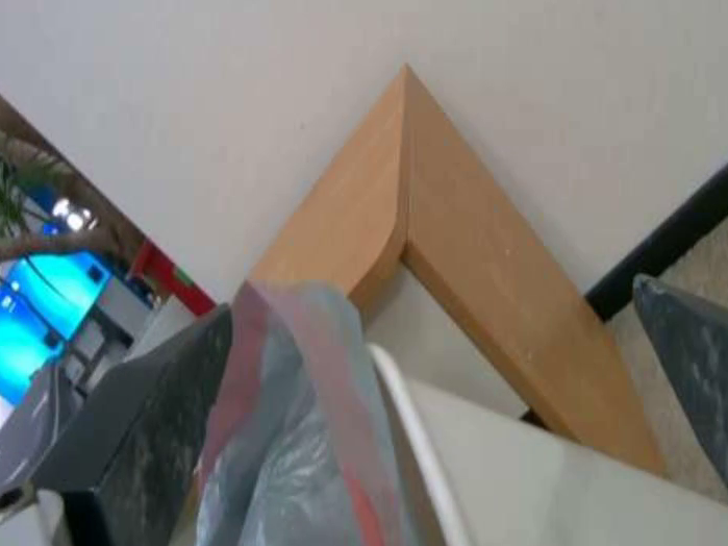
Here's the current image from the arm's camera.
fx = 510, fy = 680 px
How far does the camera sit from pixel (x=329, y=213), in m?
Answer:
Depth: 0.536 m.
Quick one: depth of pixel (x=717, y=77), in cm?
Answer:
Pixel (x=717, y=77) sits about 62.9 cm away.
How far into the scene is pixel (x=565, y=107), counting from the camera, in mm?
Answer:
That's 656 mm.
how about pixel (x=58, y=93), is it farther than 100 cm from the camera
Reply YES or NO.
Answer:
NO
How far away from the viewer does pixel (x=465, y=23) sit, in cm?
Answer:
Estimated at 62.5 cm.
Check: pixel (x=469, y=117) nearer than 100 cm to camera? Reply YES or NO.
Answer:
YES
